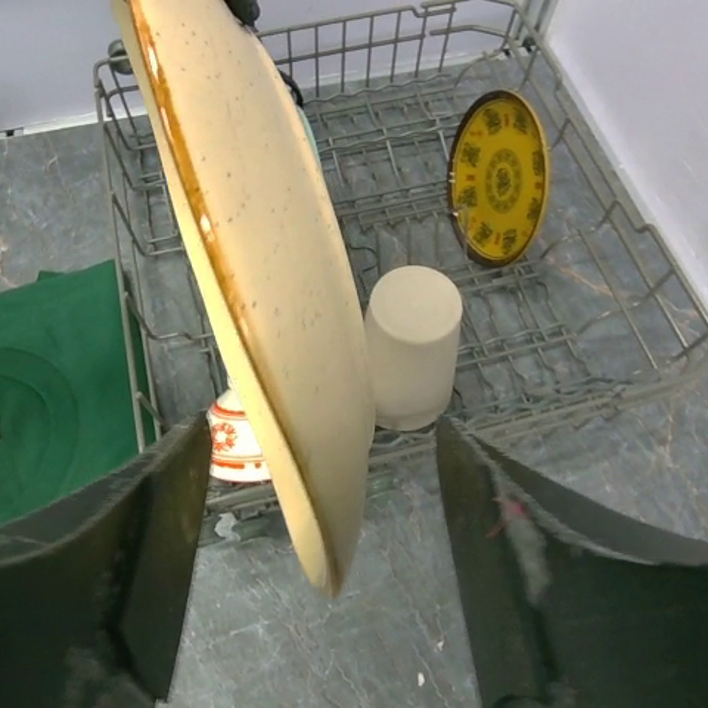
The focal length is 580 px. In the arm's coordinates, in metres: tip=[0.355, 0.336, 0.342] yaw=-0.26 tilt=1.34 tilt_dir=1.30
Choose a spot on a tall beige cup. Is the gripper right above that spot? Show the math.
Tall beige cup: at (413, 347)
Where the gripper would land: (323, 435)
Offset right in the image ≈ 0.066 m
Offset up in the image ≈ 0.124 m
Image right, in the arm's axes = (cos(yaw), sin(yaw)) = (cos(-0.26), sin(-0.26)) = (0.966, -0.257)
Image up, in the arm's axes = (-sin(yaw), cos(yaw)) = (0.257, 0.966)
Move = offset right · image right + offset up · image up = 0.066 · (0.966, -0.257) + 0.124 · (0.257, 0.966) = (0.096, 0.103) m
Target = tip + move = (0.355, 0.336) + (0.096, 0.103) = (0.451, 0.439) m
Length of the move = √(0.096² + 0.103²) = 0.141 m
Lined up (within 0.02 m)? 0.141 ≥ 0.02, so no
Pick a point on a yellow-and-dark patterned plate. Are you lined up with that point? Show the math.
Yellow-and-dark patterned plate: at (499, 177)
Where the gripper would land: (323, 435)
Offset right in the image ≈ 0.170 m
Offset up in the image ≈ 0.330 m
Image right, in the arm's axes = (cos(yaw), sin(yaw)) = (cos(-0.26), sin(-0.26)) = (0.966, -0.257)
Image up, in the arm's axes = (-sin(yaw), cos(yaw)) = (0.257, 0.966)
Move = offset right · image right + offset up · image up = 0.170 · (0.966, -0.257) + 0.330 · (0.257, 0.966) = (0.249, 0.275) m
Target = tip + move = (0.355, 0.336) + (0.249, 0.275) = (0.604, 0.611) m
Length of the move = √(0.249² + 0.275²) = 0.371 m
Lined up (within 0.02 m)? 0.371 ≥ 0.02, so no
